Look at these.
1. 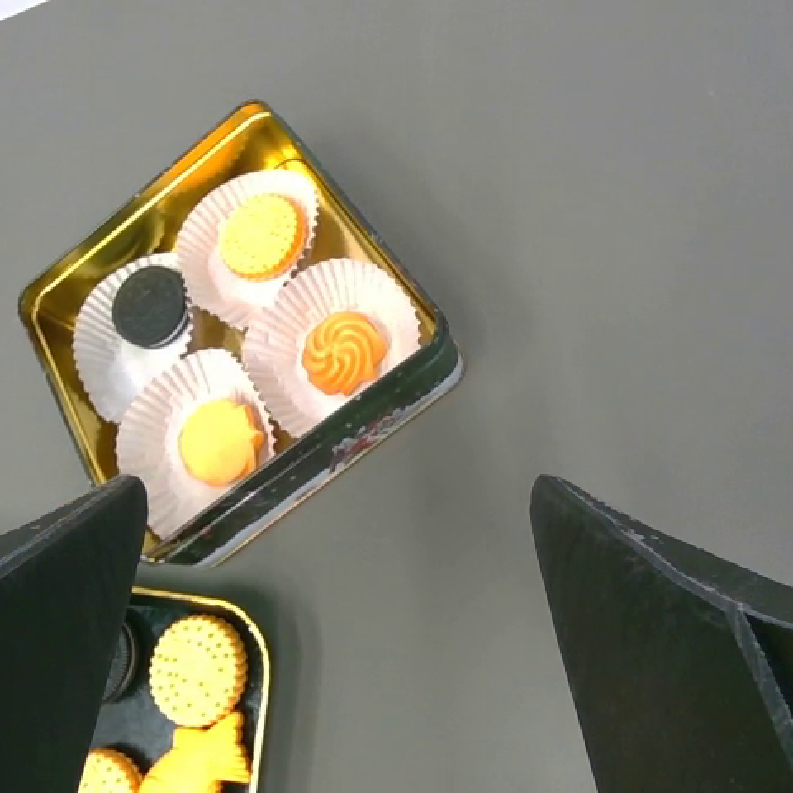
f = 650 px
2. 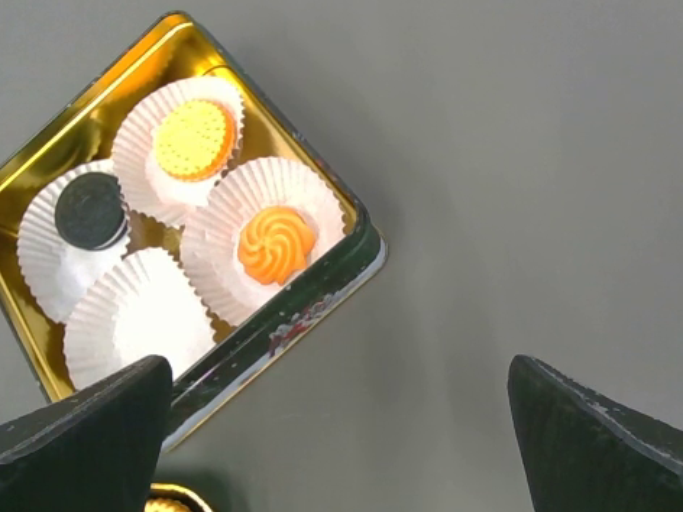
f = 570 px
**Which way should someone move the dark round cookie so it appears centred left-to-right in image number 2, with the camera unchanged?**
Right

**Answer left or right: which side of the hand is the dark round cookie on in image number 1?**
Left

